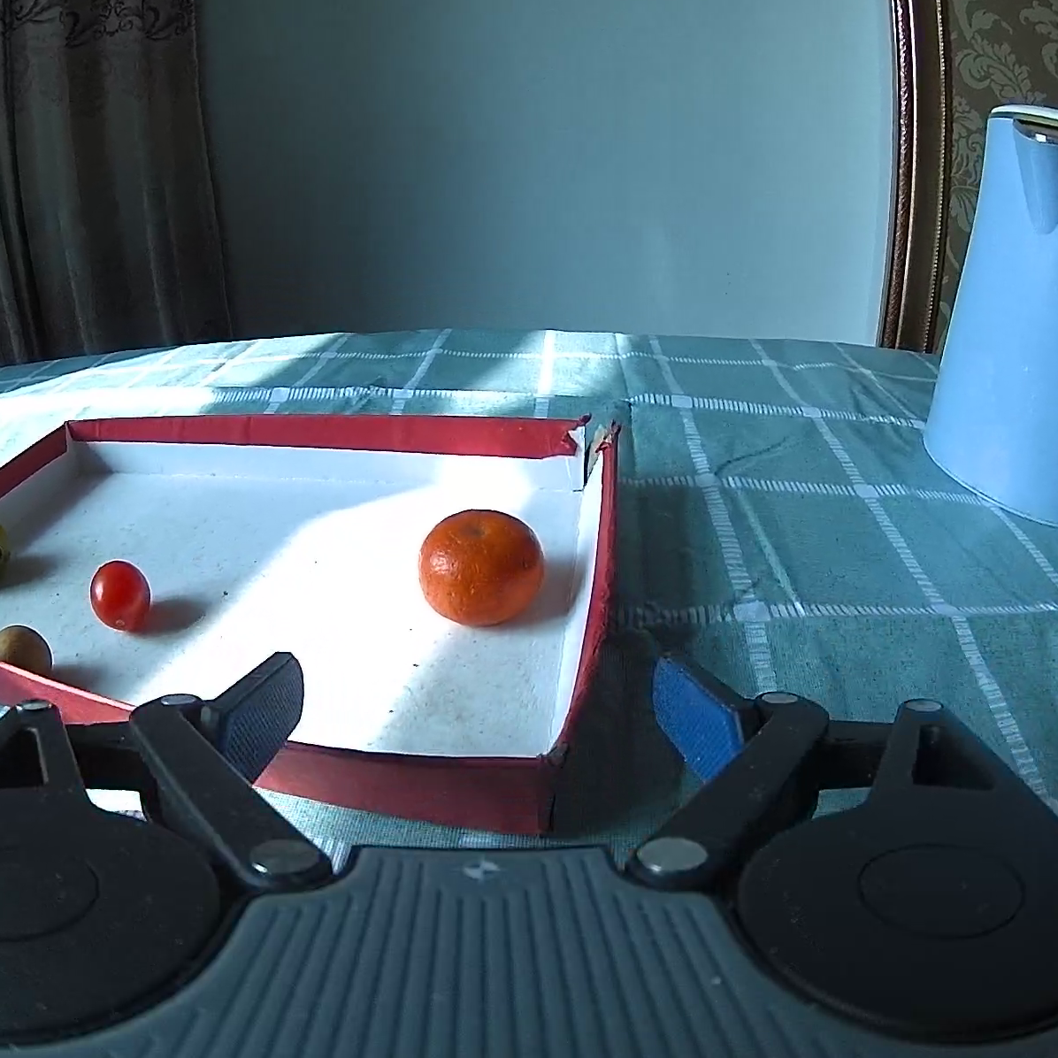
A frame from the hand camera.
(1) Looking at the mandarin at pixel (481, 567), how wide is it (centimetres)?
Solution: approx. 4.4 cm
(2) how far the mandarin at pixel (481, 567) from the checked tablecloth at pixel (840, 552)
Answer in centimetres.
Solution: approx. 16.5 cm
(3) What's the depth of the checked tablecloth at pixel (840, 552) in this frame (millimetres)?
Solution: approx. 262 mm
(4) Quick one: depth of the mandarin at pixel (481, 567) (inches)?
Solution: approx. 8.7 in
